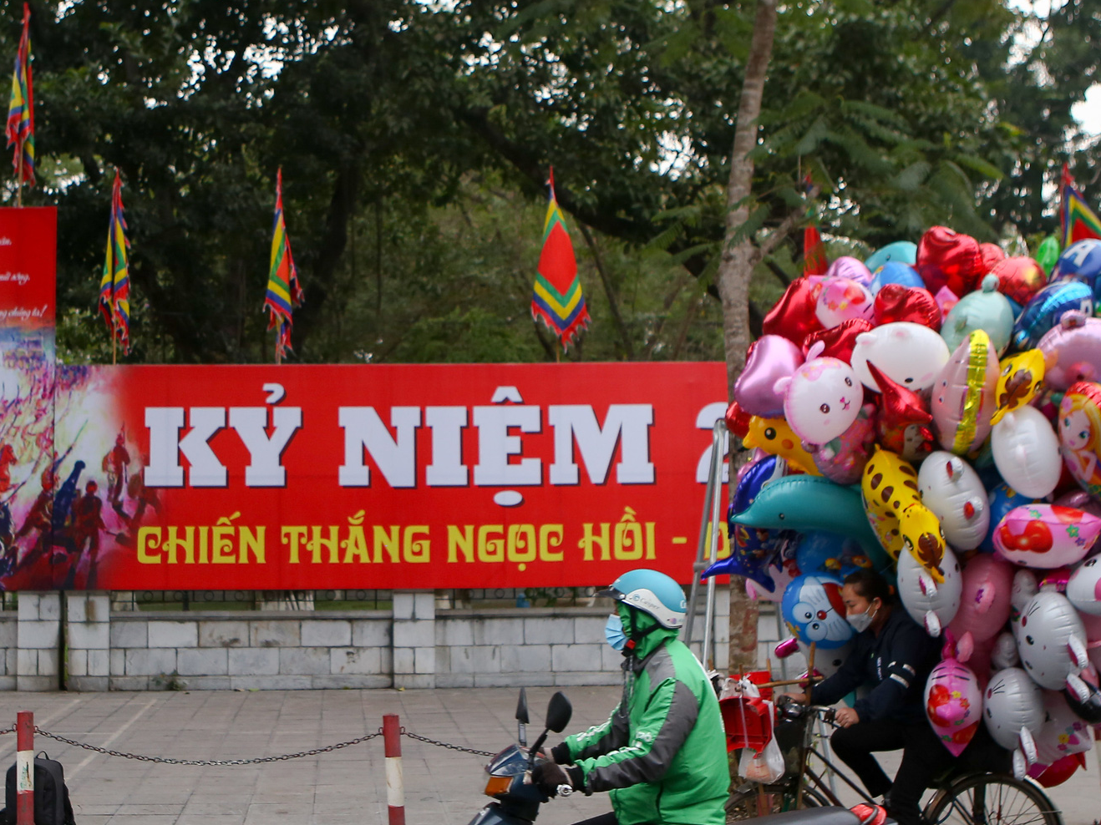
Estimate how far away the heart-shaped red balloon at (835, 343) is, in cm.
664.1
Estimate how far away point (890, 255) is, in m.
7.230
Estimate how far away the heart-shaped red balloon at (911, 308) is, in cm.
655.5
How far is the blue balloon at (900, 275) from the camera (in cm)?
686.3
